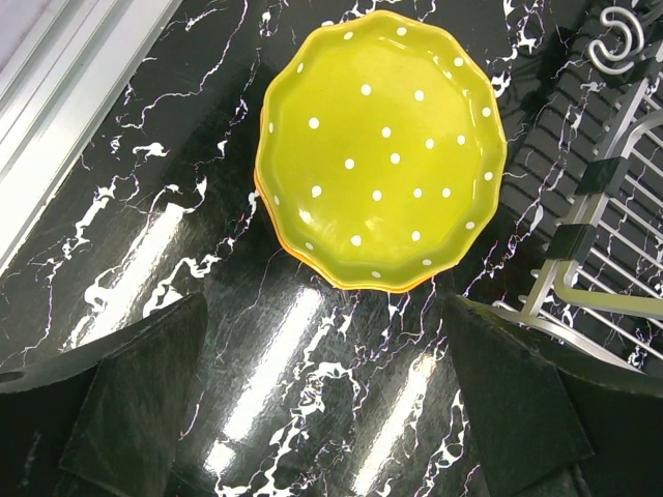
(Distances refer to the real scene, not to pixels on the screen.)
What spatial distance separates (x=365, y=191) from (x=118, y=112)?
0.18m

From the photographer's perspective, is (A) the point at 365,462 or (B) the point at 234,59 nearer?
(B) the point at 234,59

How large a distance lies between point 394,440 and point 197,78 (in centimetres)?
33.5

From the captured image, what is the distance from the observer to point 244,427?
1.041 feet

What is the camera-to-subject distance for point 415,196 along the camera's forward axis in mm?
317

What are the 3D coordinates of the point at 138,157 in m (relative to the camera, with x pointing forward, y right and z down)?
(0.287, -0.139, -0.068)

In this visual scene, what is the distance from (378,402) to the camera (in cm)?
34.6

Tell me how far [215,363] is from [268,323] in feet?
0.16

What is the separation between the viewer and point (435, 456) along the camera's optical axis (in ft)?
1.19

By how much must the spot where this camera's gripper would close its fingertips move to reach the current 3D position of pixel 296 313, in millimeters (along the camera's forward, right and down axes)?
(173, -27, 29)

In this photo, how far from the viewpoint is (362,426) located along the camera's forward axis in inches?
13.50

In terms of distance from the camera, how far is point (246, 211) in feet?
1.01

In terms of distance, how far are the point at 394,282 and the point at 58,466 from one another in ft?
0.86

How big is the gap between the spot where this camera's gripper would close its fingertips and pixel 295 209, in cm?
15.0

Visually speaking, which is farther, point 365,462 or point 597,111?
point 597,111

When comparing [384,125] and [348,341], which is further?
[348,341]

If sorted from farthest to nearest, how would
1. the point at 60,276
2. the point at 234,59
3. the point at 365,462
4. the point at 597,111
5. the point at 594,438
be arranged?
the point at 597,111 → the point at 365,462 → the point at 234,59 → the point at 60,276 → the point at 594,438

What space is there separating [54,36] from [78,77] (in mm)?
39

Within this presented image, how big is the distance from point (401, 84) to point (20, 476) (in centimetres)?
30.2

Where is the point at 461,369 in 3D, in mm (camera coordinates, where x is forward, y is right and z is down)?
(129, 41, 37)

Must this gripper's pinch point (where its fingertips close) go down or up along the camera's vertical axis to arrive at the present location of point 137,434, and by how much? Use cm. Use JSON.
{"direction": "down", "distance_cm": 2.3}

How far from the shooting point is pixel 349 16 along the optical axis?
0.32 metres

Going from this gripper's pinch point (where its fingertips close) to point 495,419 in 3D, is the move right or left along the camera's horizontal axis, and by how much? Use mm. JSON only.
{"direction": "right", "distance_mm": 44}

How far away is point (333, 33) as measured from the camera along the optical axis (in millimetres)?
267

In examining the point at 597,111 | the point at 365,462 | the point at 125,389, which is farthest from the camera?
the point at 597,111

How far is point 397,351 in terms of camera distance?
0.35 metres

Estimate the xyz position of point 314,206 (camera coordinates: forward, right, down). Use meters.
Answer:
(0.294, -0.014, -0.033)
